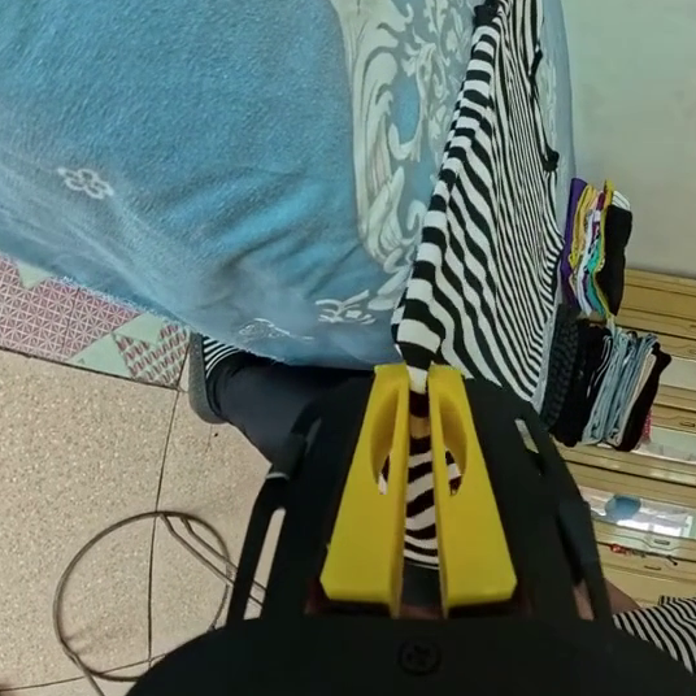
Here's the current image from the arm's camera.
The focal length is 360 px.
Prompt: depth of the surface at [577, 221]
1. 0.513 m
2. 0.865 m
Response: 2. 0.865 m

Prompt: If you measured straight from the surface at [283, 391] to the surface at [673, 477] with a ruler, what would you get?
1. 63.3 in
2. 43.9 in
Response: 1. 63.3 in

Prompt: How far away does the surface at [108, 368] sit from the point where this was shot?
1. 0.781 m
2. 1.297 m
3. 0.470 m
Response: 3. 0.470 m

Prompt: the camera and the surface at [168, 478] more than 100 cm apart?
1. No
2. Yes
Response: 1. No

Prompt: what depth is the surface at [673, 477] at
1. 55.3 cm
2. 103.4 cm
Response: 2. 103.4 cm

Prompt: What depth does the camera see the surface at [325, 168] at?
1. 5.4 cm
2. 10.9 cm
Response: 2. 10.9 cm

